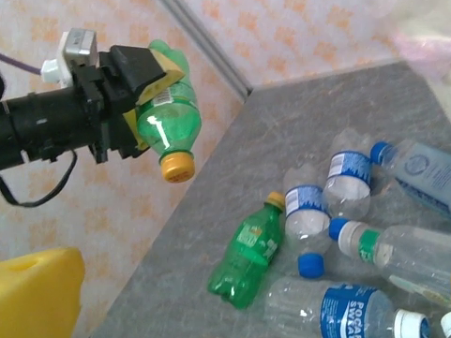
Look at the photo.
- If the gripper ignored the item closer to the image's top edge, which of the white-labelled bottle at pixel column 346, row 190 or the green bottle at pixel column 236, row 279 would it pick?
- The green bottle.
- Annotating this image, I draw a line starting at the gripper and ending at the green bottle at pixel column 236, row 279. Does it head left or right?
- Left.
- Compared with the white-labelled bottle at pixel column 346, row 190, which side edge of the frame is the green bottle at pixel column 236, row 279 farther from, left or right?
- Right.
